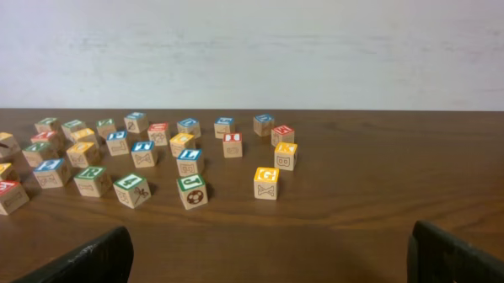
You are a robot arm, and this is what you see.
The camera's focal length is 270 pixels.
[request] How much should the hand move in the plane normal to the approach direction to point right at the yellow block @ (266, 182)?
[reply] Left: 0.1 centimeters; down: 11.0 centimeters.
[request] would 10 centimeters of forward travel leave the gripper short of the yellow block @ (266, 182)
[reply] Yep.
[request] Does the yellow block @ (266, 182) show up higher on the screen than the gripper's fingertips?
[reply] Yep.
